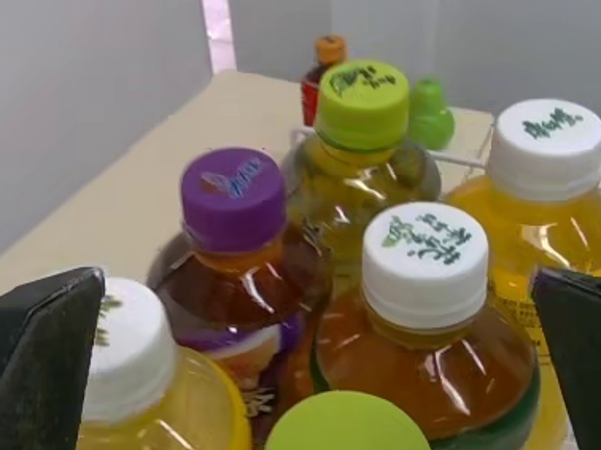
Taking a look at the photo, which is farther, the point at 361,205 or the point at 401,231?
the point at 361,205

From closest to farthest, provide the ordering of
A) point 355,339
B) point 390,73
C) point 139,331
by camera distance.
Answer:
point 139,331, point 355,339, point 390,73

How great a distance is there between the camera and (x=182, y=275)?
20.1 cm

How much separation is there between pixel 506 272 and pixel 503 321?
0.03 metres

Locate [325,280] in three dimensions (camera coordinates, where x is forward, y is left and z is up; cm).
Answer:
(20.7, -0.8, -1.8)

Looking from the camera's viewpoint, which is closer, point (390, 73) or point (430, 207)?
point (430, 207)

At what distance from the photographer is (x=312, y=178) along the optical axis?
0.25 metres

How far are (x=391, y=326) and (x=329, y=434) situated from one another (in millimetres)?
59

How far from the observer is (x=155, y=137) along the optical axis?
0.79 metres

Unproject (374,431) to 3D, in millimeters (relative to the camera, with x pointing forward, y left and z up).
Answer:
(111, -13, -37)

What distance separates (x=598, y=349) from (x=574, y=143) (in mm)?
122

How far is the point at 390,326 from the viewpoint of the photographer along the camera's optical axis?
167 mm

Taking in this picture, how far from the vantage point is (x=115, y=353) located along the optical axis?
0.13 meters

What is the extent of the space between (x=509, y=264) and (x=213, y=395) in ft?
0.35

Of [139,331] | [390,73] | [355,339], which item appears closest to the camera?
[139,331]

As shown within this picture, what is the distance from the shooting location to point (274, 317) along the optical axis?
0.20m

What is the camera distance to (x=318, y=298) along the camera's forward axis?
20.3 centimetres

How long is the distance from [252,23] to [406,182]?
2.729 feet

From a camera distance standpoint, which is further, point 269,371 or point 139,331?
point 269,371

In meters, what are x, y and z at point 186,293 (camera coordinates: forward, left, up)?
(0.199, 0.037, -0.022)

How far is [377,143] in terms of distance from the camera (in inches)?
9.19

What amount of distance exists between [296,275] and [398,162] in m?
0.07

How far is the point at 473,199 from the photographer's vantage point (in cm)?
22.2
